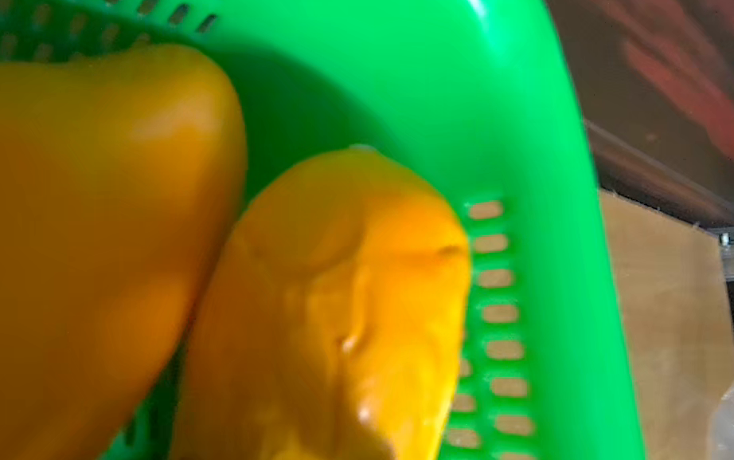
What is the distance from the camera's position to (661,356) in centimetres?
43.3

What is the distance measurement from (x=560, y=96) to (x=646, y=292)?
36.9 centimetres

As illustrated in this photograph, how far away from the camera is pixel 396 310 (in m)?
0.091

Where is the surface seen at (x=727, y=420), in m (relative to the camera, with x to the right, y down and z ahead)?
(0.285, 0.142, 0.489)

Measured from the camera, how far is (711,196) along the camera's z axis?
41.5 centimetres

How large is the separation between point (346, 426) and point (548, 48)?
7.0 centimetres

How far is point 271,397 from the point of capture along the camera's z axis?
0.285 ft

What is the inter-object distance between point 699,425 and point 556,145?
45.7 cm

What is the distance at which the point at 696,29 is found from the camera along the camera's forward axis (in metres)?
0.171

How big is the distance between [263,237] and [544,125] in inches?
2.15

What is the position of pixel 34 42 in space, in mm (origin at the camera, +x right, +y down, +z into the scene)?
(-67, -35, 98)

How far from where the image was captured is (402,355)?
0.299 ft

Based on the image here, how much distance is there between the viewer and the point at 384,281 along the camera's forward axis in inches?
3.56

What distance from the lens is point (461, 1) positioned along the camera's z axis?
91 millimetres

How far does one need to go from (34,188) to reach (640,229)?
0.440 meters

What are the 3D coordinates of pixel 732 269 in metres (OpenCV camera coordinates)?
(0.356, 0.034, 0.594)

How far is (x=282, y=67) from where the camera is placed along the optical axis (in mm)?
114

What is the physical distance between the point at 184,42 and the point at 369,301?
67mm
